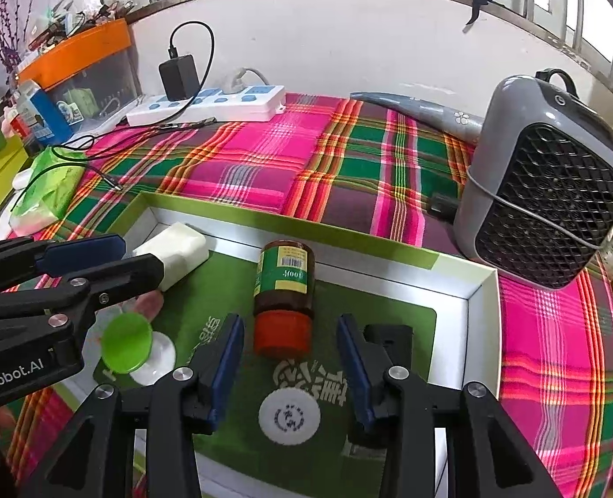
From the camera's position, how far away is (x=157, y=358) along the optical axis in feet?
0.41

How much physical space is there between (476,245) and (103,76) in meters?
0.65

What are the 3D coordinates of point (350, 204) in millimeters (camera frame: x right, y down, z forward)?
(32, -33, 198)

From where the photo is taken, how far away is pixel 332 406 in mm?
117

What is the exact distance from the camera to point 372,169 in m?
0.24

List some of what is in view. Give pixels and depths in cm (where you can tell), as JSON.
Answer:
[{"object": "jar", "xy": [285, 293], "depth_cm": 12.3}, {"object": "grey heater", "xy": [549, 195]}]

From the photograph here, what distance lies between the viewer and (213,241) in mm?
181

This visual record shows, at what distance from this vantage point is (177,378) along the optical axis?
6.9 centimetres

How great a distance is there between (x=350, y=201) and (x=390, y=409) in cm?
15.6

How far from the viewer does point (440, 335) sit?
13.7 cm

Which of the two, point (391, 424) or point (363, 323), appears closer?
point (391, 424)

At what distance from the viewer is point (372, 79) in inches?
16.24

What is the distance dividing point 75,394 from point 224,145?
0.27m

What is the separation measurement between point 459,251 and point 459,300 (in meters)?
0.04

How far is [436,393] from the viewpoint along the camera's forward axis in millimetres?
71

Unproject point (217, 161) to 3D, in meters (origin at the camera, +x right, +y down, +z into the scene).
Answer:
(-0.086, -0.087, 0.247)

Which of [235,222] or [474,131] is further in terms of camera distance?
[474,131]

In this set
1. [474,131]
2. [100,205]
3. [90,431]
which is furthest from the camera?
[474,131]
